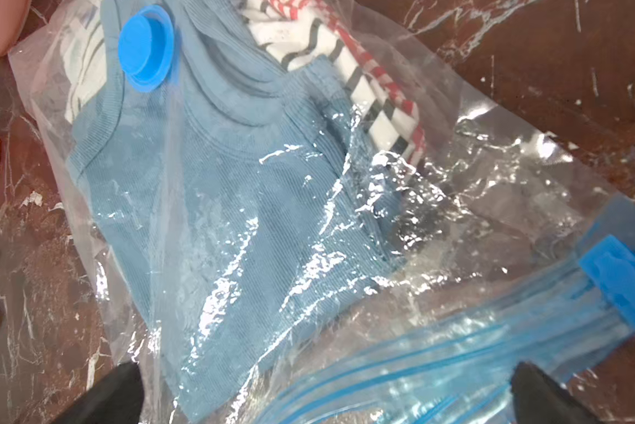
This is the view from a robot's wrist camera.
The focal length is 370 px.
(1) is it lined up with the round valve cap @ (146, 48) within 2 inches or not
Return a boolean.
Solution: false
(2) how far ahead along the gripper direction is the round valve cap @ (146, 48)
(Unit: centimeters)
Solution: about 17 centimeters
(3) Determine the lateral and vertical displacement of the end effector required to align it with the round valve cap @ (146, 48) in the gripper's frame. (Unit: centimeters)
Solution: left: 11 centimeters and up: 5 centimeters
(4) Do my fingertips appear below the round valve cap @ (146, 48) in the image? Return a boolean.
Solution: true
